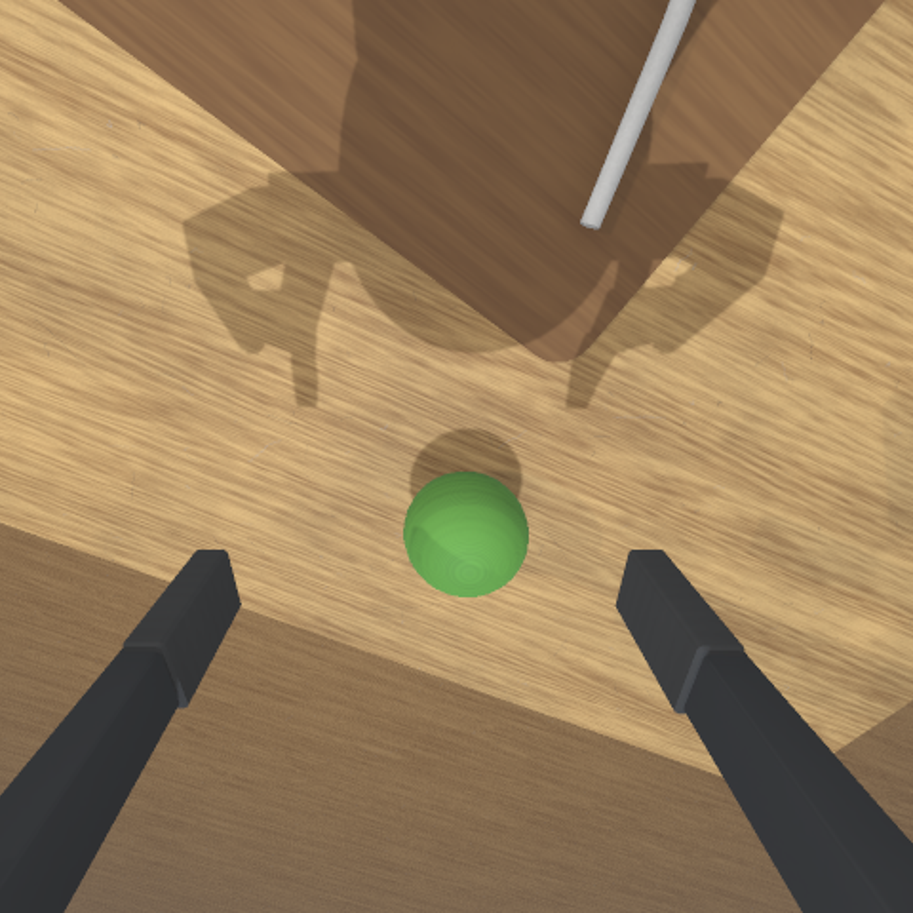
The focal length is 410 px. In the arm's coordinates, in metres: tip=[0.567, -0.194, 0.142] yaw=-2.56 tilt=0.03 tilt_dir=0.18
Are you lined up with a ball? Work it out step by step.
Ball: at (466, 533)
Spot straight below the gripper: (429, 452)
Gap right in the picture: about 0.010 m
Gap up in the picture: about -0.008 m
Picture right, in the arm's axes = (cos(yaw), sin(yaw)) = (cos(-2.56), sin(-2.56)) = (-0.836, -0.549)
Picture up, in the arm's axes = (-sin(yaw), cos(yaw)) = (0.549, -0.836)
Move = gap right * picture right + gap up * picture up = 0.010 * (-0.836, -0.549) + (-0.008) * (0.549, -0.836) = (-0.013, 0.001) m
New position = tip + move = (0.567, -0.194) + (-0.013, 0.001) = (0.554, -0.193) m
Length of the move = sqrt((-0.013)^2 + 0.001^2) = 0.013 m
Lined up (within 0.02 m)? 0.013 < 0.02, so yes
